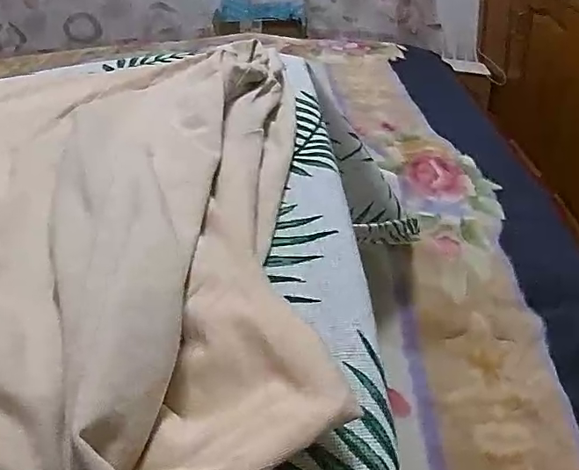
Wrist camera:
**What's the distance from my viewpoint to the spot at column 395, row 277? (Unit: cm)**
63.0 centimetres.

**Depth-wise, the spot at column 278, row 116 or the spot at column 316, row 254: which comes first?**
The spot at column 316, row 254.

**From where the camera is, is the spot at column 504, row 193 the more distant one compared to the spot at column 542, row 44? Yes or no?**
No.

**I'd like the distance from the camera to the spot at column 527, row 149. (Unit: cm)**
175.6 centimetres.

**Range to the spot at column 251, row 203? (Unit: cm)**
20.6 centimetres.

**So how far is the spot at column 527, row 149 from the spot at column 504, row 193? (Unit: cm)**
107.8 centimetres.

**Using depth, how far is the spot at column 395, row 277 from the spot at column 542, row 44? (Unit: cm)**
134.2 centimetres.

